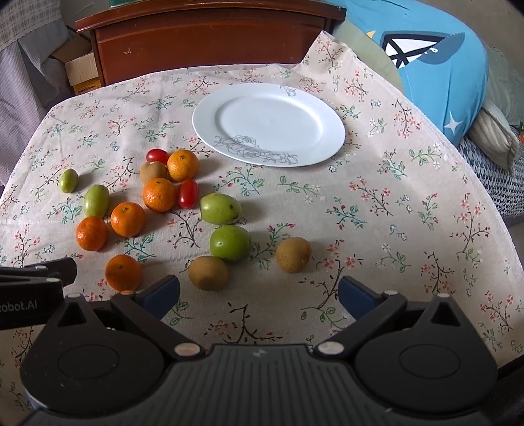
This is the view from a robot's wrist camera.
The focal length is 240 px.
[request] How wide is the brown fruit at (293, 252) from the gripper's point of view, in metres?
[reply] 0.027
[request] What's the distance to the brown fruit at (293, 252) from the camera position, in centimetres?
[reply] 18.2
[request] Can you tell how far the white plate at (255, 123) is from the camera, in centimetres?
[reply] 30.8
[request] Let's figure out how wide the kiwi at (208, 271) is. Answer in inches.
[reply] 1.2
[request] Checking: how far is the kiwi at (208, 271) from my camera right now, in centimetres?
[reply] 17.0
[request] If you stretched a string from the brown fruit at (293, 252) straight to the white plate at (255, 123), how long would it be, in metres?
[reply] 0.201
